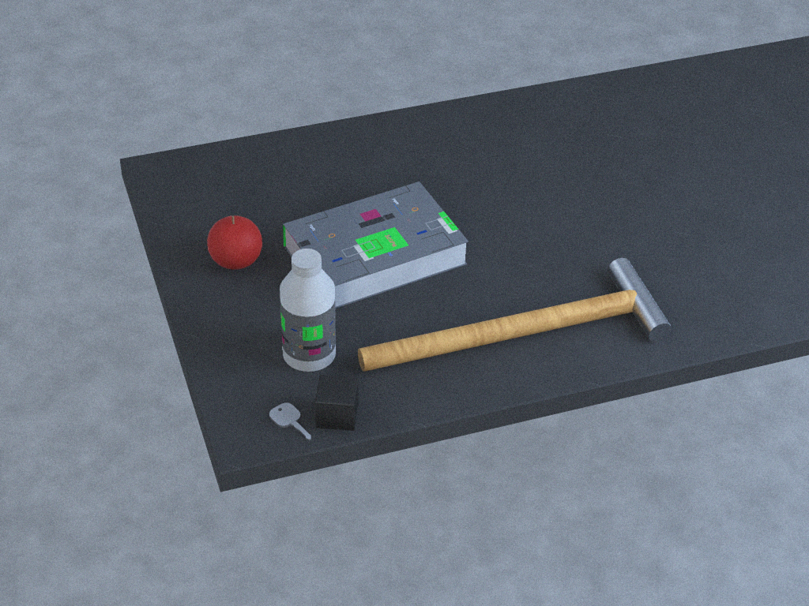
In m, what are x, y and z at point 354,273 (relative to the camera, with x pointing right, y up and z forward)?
(-0.055, 0.032, 1.717)

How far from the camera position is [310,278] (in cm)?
158.5

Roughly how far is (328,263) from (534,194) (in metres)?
0.294

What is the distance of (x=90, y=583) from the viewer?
246.3 centimetres

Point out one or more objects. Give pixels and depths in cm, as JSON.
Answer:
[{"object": "key", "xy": [287, 417], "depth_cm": 160.3}, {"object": "block", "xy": [336, 402], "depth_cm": 157.0}]

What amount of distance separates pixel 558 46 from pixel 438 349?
2.034m

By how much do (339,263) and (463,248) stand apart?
144 millimetres

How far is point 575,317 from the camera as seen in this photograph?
169.7cm

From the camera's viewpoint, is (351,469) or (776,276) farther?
(351,469)

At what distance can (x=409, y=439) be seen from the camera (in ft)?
5.279

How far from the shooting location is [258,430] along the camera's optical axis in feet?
5.230

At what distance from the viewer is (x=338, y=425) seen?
1592 millimetres

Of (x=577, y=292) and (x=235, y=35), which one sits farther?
(x=235, y=35)

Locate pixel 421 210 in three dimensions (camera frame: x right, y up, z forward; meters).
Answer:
(0.019, 0.106, 1.797)

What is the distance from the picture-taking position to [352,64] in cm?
350.0

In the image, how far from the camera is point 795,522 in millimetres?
2579

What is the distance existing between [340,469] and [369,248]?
960mm

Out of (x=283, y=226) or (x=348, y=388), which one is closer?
(x=348, y=388)
